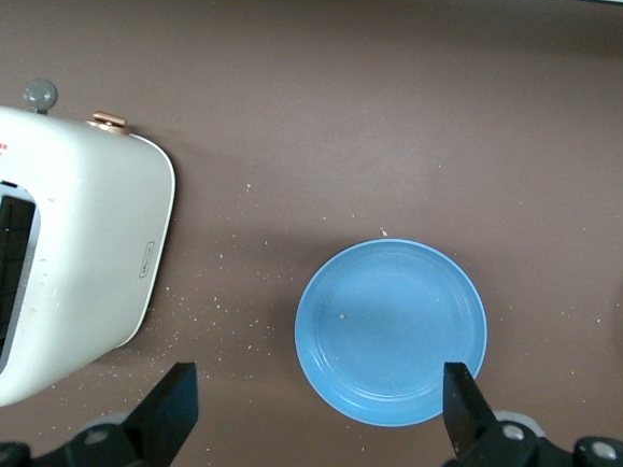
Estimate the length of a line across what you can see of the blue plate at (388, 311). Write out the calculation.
Actual size ~ 19.8 cm
Edges: (324, 400), (453, 263)
Apparent size = sqrt((453 - 324)**2 + (400 - 263)**2) = 188 px
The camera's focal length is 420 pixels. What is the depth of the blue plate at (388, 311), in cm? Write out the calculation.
Distance = focal length * actual size / apparent size = 420 * 19.8 / 188 = 44.2 cm
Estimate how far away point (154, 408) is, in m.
0.12
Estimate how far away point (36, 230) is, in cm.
29.2
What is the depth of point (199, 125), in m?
0.45
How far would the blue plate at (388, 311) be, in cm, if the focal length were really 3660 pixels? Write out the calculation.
Distance = focal length * actual size / apparent size = 3660 * 19.8 / 188 = 385.5 cm
